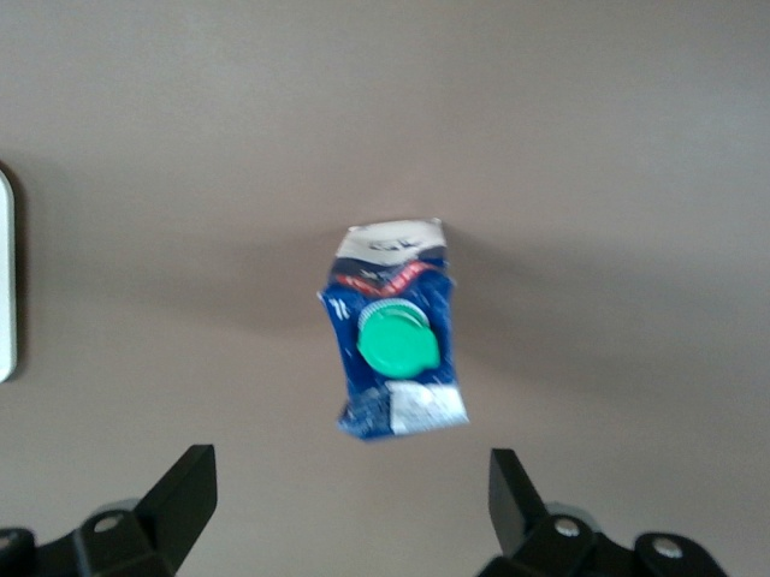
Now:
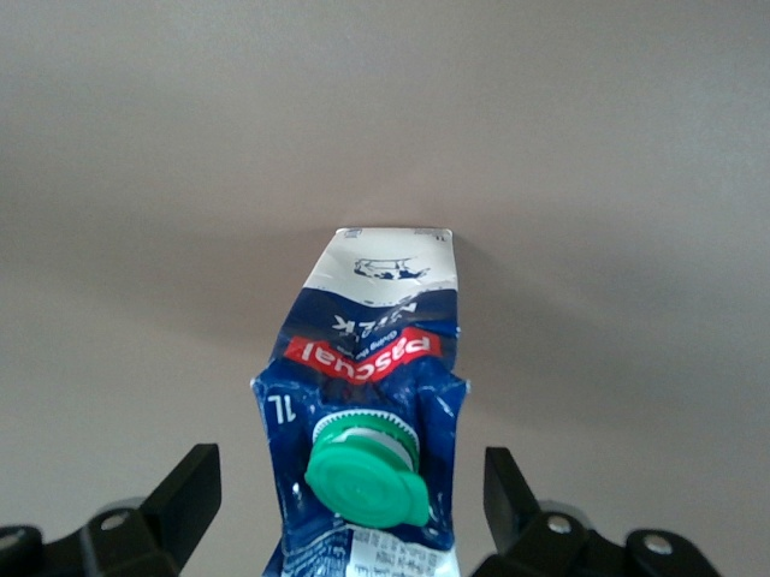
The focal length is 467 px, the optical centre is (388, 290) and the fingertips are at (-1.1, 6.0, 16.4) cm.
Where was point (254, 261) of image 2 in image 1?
[285, 260]
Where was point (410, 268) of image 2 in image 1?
[410, 242]
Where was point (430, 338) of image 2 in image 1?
[428, 265]
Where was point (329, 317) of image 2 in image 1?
[357, 270]
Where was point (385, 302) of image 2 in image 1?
[395, 262]
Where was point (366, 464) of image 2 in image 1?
[397, 327]
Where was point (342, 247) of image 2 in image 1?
[356, 235]
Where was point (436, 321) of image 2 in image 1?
[431, 259]
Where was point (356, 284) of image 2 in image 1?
[372, 254]
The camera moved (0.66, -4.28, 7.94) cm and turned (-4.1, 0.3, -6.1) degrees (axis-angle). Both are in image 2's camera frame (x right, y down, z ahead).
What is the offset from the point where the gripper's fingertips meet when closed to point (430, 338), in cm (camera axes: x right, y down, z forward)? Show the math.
Match in image 1: (428, 265)
Lens distortion: small
With the camera's turn undone = (428, 265) rotated by (4.1, -0.3, 6.1) degrees = (430, 236)
Shift in y = 236 − 338 = -102 px
Pixels from centre = 236 − 290 = -54 px
Depth = (focal length × move down − pixels from centre × move ahead) / shift = (467 × (-4.28) − (-54) × 7.94) / (-102) = (-1998.76 − (-428.76)) / (-102) = -1570 / (-102) = 15.4 cm
Right of the camera = (x − centre x) × depth / focal length = (430 − 388) × 15.4 / 467 = 1.4 cm
Down from the camera = (y − centre y) × depth / focal length = (338 − 290) × 15.4 / 467 = 1.6 cm
Offset = (right, down, depth) − fingertips = (1.4, 1.6, 15.4) − (-1.1, 6.0, 16.4) = (2.5, -4.4, -1.0) cm
Between the fingers? no
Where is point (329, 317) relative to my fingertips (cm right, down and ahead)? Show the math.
Match in image 1: (357, 270)
Lens distortion: small
With the camera's turn undone = (357, 270) rotated by (4.1, -0.3, 6.1) degrees = (358, 233)
Shift in y = 233 − 317 = -84 px
Pixels from centre = 233 − 290 = -57 px
Depth = (focal length × move down − pixels from centre × move ahead) / shift = (467 × (-4.28) − (-57) × 7.94) / (-84) = (-1998.76 − (-452.58)) / (-84) = -1546.18 / (-84) = 18.4 cm
Right of the camera = (x − centre x) × depth / focal length = (329 − 388) × 18.4 / 467 = -2.3 cm
Down from the camera = (y − centre y) × depth / focal length = (317 − 290) × 18.4 / 467 = 1.1 cm
Offset = (right, down, depth) − fingertips = (-2.3, 1.1, 18.4) − (-1.1, 6.0, 16.4) = (-1.2, -4.9, 2.0) cm
Between the fingers? no
